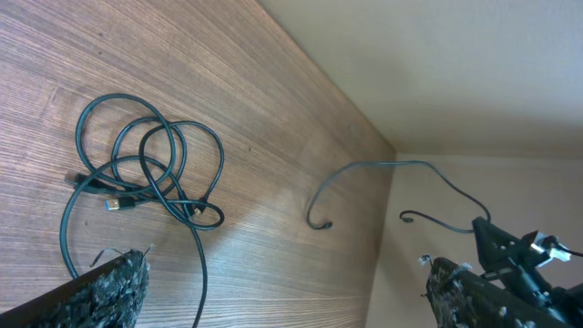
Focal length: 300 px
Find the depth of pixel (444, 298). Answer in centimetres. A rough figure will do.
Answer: 9 centimetres
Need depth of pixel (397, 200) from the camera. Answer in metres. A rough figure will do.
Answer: 1.01 metres
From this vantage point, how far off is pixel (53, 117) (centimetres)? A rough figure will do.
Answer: 31 centimetres
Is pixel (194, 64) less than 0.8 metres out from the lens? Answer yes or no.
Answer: yes
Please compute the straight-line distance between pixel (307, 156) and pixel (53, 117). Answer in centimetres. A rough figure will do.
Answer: 45 centimetres
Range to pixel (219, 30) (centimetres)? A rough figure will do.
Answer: 46 centimetres
